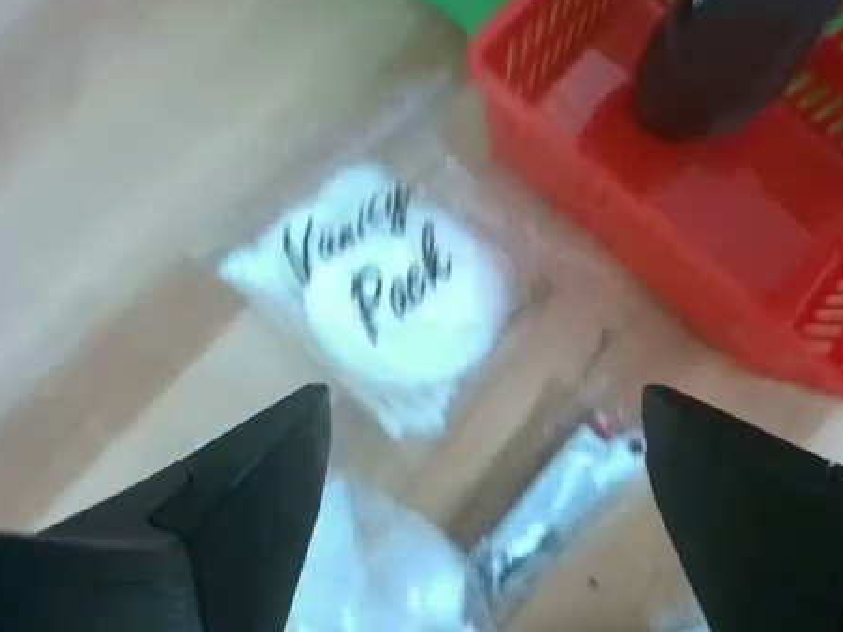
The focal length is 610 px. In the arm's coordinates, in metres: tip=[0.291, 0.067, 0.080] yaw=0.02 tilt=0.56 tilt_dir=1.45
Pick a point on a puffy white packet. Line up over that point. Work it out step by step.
Puffy white packet: at (376, 268)
Going straight down, the gripper lands at: (449, 416)
Gap right in the picture ≈ -0.024 m
Gap up in the picture ≈ 0.044 m
Picture right, in the arm's axes = (cos(yaw), sin(yaw)) = (cos(0.02), sin(0.02)) = (1.000, 0.020)
Picture up, in the arm's axes = (-sin(yaw), cos(yaw)) = (-0.020, 1.000)
Move = gap right × picture right + gap up × picture up = -0.024 × (1.000, 0.020) + 0.044 × (-0.020, 1.000) = (-0.025, 0.044) m
Target = tip + move = (0.291, 0.067) + (-0.025, 0.044) = (0.266, 0.111) m
Length of the move = √((-0.025)² + 0.044²) = 0.051 m
Lined up before the move (within 0.02 m)? 0.051 ≥ 0.02, so no
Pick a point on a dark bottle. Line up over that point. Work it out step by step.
Dark bottle: at (739, 32)
Going straight down, the gripper lands at: (449, 416)
Gap right in the picture ≈ 0.071 m
Gap up in the picture ≈ 0.097 m
Picture right, in the arm's axes = (cos(yaw), sin(yaw)) = (cos(0.02), sin(0.02)) = (1.000, 0.020)
Picture up, in the arm's axes = (-sin(yaw), cos(yaw)) = (-0.020, 1.000)
Move = gap right × picture right + gap up × picture up = 0.071 × (1.000, 0.020) + 0.097 × (-0.020, 1.000) = (0.069, 0.098) m
Target = tip + move = (0.291, 0.067) + (0.069, 0.098) = (0.360, 0.165) m
Length of the move = √(0.069² + 0.098²) = 0.120 m
Lined up before the move (within 0.02 m)? 0.120 ≥ 0.02, so no
